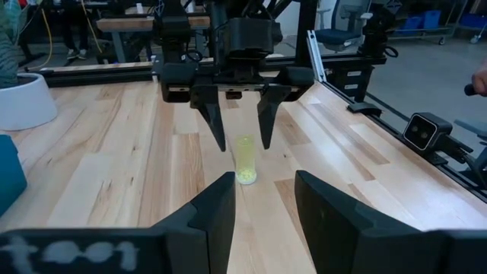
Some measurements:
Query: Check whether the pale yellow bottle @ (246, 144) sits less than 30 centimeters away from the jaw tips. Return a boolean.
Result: true
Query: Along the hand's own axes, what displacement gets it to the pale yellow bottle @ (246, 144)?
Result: left: 1.0 centimeters, down: 4.9 centimeters, forward: 17.3 centimeters
